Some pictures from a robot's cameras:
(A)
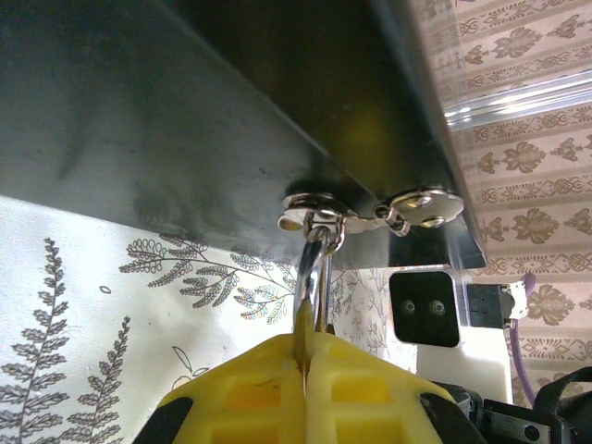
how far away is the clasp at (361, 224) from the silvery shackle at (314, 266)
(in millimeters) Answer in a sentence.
The distance of the silvery shackle at (314, 266) from the clasp at (361, 224) is about 19 mm.
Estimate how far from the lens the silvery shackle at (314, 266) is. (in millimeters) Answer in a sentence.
In this image, the depth of the silvery shackle at (314, 266) is roughly 84 mm.
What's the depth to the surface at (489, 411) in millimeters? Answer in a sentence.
The surface at (489, 411) has a depth from the camera of 174 mm.
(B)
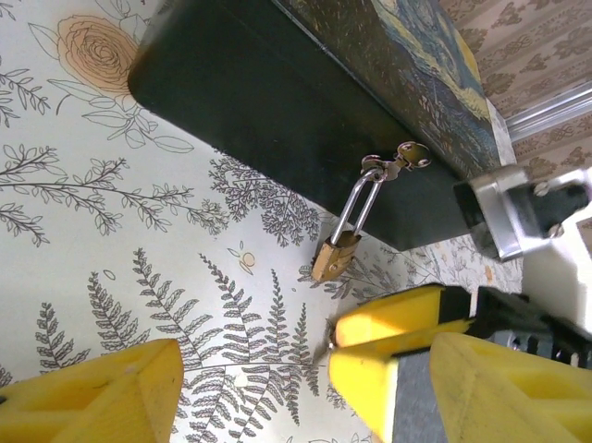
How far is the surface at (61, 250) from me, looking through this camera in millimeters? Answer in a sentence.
Measured from the camera, the surface at (61, 250) is 129 mm away.
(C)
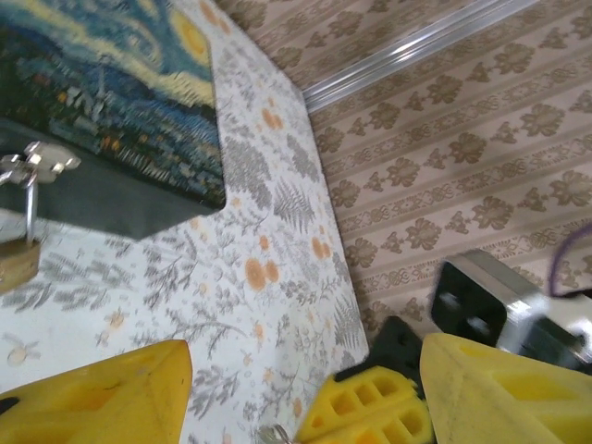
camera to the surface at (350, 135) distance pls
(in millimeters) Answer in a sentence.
From the look of it, the surface at (350, 135) is 847 mm from the camera.
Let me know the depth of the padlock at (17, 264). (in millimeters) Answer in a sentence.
From the look of it, the padlock at (17, 264) is 190 mm from the camera.
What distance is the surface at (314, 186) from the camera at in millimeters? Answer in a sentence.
Measured from the camera, the surface at (314, 186) is 718 mm away.
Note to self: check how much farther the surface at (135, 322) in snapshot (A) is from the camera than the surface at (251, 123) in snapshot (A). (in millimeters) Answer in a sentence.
The depth offset of the surface at (135, 322) in snapshot (A) relative to the surface at (251, 123) in snapshot (A) is 45 mm.
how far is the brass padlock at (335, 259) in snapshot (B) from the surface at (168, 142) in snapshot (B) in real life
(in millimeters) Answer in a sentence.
The distance of the surface at (168, 142) in snapshot (B) from the brass padlock at (335, 259) in snapshot (B) is about 108 mm.
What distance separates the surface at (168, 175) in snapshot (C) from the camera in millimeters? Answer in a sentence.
The range from the camera to the surface at (168, 175) in snapshot (C) is 223 mm.
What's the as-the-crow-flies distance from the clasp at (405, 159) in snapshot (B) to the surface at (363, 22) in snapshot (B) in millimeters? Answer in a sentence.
The vector from the clasp at (405, 159) in snapshot (B) to the surface at (363, 22) in snapshot (B) has a length of 68 mm.
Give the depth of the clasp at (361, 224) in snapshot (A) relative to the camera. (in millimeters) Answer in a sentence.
The photo places the clasp at (361, 224) in snapshot (A) at a depth of 94 mm.
